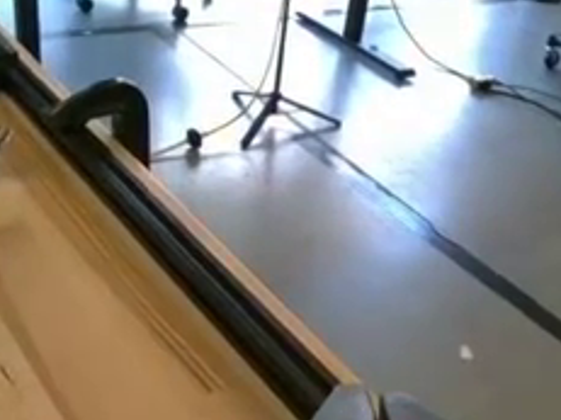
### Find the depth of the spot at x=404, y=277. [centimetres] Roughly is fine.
203cm.

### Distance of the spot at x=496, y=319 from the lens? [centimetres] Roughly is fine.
193cm.

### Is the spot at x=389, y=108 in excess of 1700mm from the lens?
Yes.

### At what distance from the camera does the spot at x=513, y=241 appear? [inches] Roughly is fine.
89in.

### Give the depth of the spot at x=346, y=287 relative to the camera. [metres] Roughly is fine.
1.97m.

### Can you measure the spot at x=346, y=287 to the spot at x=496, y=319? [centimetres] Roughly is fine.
38cm.

